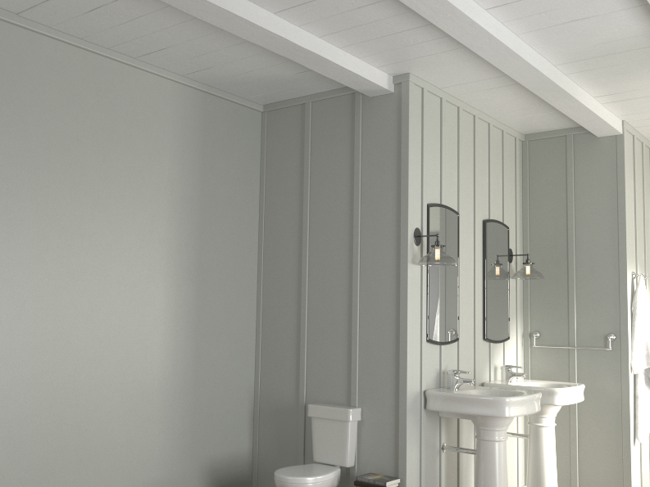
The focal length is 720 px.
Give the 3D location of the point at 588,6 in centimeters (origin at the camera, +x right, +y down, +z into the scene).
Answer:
(122, -110, 341)

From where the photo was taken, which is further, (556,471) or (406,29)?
(556,471)

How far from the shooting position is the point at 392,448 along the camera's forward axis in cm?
419

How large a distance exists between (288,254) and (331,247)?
350mm

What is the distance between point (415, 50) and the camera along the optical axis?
3984 millimetres

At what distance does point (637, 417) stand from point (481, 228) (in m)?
1.74

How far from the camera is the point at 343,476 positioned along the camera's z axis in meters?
4.37

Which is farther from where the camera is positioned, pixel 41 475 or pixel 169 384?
pixel 169 384

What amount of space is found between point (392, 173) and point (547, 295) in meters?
1.91

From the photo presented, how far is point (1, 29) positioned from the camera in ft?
11.5

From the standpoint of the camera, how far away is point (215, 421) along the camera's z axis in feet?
14.9

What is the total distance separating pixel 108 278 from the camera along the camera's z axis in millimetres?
3953

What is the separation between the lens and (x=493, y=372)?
16.7ft

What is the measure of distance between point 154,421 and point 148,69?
205cm

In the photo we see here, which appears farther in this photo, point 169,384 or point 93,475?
point 169,384

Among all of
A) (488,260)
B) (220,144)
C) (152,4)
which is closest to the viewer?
(152,4)

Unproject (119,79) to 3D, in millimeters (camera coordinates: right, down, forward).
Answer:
(-1164, -928, 4081)

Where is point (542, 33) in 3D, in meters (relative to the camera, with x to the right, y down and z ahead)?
(1.11, -1.07, 3.73)

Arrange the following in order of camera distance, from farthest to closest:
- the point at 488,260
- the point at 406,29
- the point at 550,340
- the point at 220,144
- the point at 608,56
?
the point at 550,340 > the point at 488,260 > the point at 220,144 > the point at 608,56 > the point at 406,29

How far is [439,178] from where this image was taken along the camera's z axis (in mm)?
4613

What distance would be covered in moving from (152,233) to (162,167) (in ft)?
1.34

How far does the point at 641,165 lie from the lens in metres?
5.70

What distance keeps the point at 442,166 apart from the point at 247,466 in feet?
7.66
